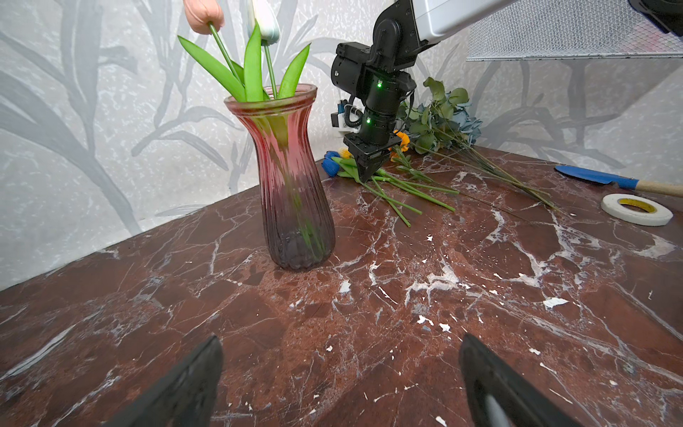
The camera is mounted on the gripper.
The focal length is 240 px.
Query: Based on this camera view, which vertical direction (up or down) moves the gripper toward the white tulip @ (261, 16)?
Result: Up
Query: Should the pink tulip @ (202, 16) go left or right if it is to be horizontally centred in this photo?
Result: Right
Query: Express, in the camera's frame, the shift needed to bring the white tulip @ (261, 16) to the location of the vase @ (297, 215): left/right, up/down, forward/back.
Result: Right 3.1 centimeters, down 20.4 centimeters, forward 4.6 centimeters
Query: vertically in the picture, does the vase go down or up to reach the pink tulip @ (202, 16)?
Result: Up
